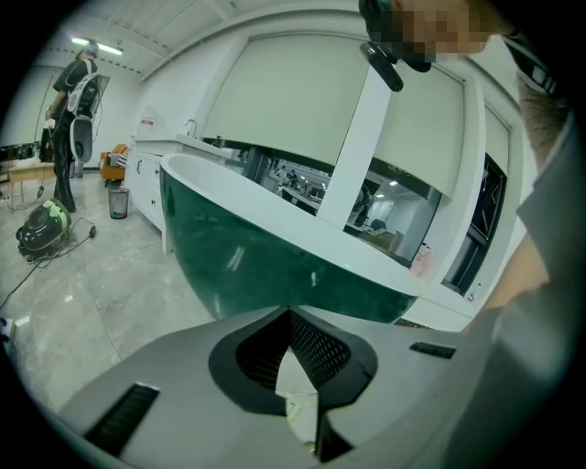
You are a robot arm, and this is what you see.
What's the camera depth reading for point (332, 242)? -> 848 millimeters.
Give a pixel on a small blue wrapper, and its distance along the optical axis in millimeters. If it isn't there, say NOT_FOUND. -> NOT_FOUND
